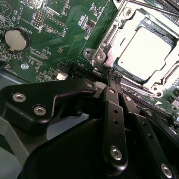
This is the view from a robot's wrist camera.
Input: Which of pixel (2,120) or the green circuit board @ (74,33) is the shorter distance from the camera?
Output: Pixel (2,120)
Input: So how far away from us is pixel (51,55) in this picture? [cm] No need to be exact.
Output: 15 cm
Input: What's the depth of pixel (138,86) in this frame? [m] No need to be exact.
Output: 0.16 m
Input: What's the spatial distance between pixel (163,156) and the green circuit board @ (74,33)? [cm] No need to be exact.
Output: 12 cm
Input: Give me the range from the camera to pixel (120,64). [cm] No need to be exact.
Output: 14 cm
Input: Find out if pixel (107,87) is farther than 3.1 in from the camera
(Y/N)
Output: Y
